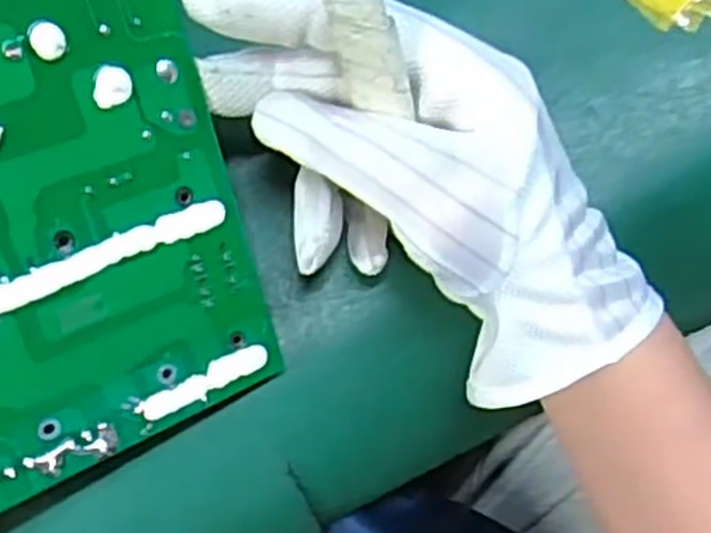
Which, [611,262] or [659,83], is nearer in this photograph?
[611,262]

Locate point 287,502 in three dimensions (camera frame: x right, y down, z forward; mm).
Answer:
(-25, 87, 317)

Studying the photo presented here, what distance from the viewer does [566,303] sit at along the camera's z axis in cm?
27.0

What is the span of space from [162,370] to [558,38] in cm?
19.4

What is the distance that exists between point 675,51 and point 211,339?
0.206 m

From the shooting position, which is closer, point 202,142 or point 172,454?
point 202,142

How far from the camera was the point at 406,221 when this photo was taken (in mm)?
256

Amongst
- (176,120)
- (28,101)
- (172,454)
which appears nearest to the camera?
(28,101)

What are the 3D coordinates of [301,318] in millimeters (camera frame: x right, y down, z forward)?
(-19, 19, 319)

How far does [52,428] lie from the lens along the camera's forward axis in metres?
0.262

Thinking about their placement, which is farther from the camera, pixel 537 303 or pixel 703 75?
pixel 703 75

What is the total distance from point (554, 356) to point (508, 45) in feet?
0.431

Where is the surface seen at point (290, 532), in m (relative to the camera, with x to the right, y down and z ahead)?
(-0.024, 0.099, 0.318)

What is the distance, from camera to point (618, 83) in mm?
339

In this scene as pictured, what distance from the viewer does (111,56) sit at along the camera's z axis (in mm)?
258

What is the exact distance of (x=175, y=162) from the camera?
27.4cm

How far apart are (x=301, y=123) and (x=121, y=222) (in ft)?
0.203

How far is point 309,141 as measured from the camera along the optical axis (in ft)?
0.871

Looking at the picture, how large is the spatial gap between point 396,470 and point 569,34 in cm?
17.9

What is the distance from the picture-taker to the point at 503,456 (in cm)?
49.1

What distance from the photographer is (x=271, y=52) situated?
0.275 metres

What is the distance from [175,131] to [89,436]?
97mm

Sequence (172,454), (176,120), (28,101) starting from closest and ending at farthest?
(28,101), (176,120), (172,454)
